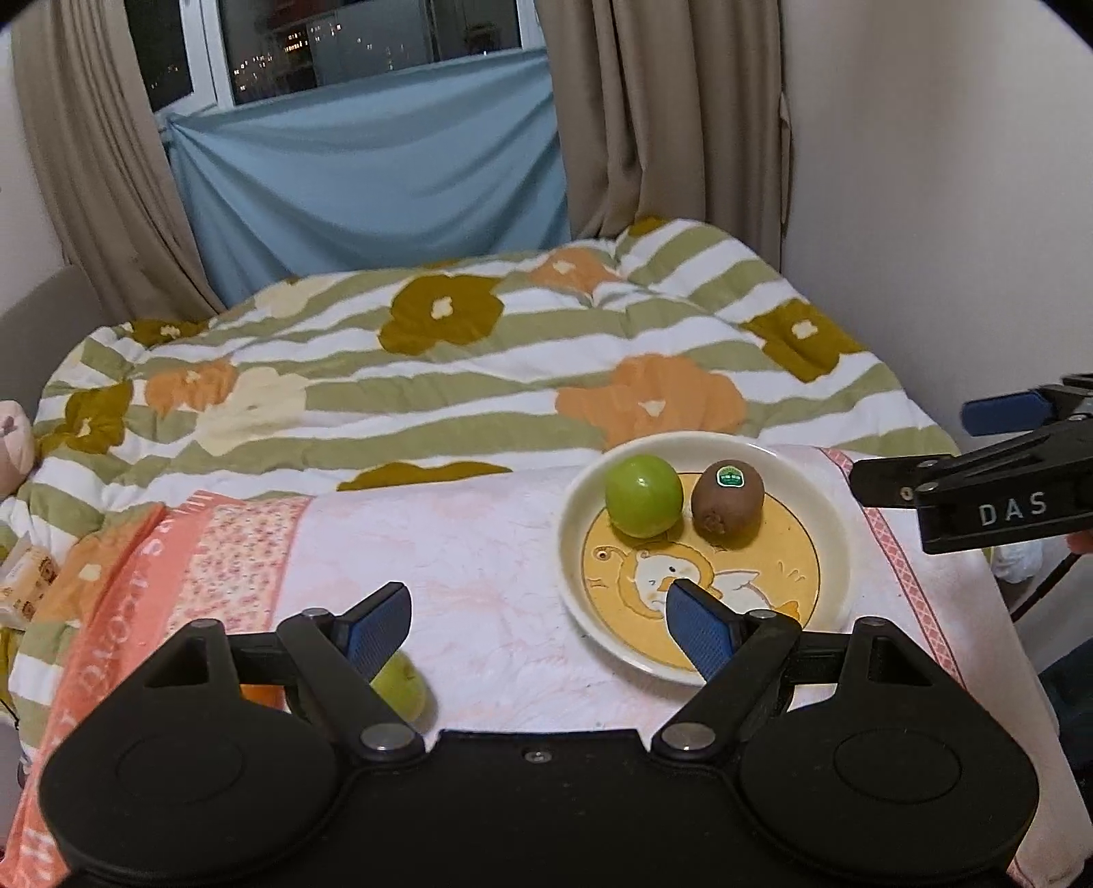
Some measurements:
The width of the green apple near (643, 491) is 5.2 centimeters.
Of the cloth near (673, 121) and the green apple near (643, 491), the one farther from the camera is the cloth.
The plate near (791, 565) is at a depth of 30.9 centimeters.
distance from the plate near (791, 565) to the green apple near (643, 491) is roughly 11.5 centimeters
